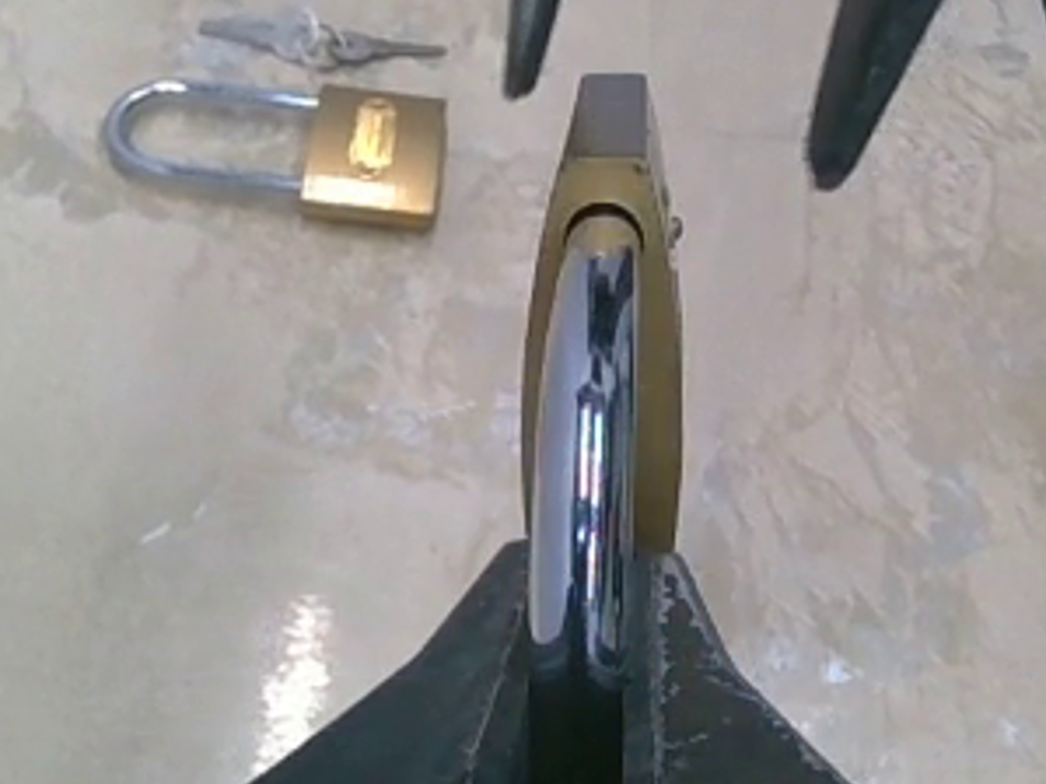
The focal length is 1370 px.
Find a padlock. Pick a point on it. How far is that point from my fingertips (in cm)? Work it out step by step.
Where the fingertips would meet: at (594, 579), depth ≈ 14.8 cm
Padlock: at (372, 169), depth ≈ 46.5 cm
Forward = object depth − fingertip depth = 46.5 − 14.8 = 31.7 cm
Right of the fingertips ≈ -9.3 cm
Down from the fingertips ≈ -8.7 cm
Distance = √(forward² + right² + down²) = √(31.7² + (-9.3)² + (-8.7)²) = 34.2 cm
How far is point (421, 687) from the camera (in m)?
0.102
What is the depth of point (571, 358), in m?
0.126
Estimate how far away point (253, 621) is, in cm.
37.8
